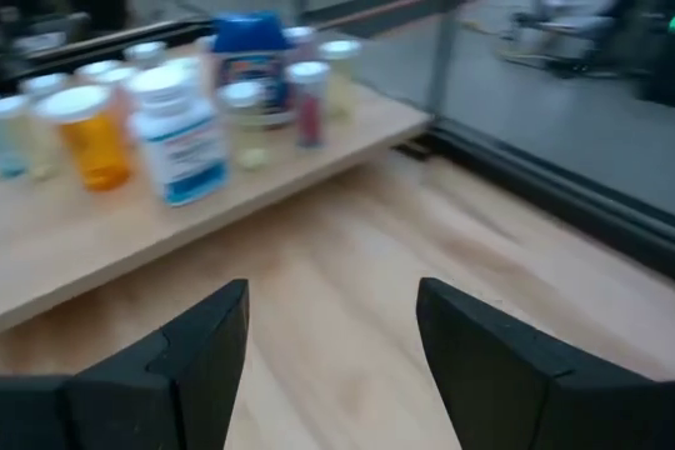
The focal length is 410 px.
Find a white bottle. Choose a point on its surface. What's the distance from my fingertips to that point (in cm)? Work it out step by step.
Where the fingertips would meet: at (342, 296), depth ≈ 10.9 cm
White bottle: at (174, 124), depth ≈ 25.2 cm
Forward = object depth − fingertip depth = 25.2 − 10.9 = 14.3 cm
Right of the fingertips ≈ -9.0 cm
Down from the fingertips ≈ -8.2 cm
Straight-line distance = √(forward² + right² + down²) = √(14.3² + (-9.0)² + (-8.2)²) = 18.8 cm
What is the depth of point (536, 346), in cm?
6.8
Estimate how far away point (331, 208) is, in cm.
35.0
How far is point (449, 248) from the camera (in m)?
0.304
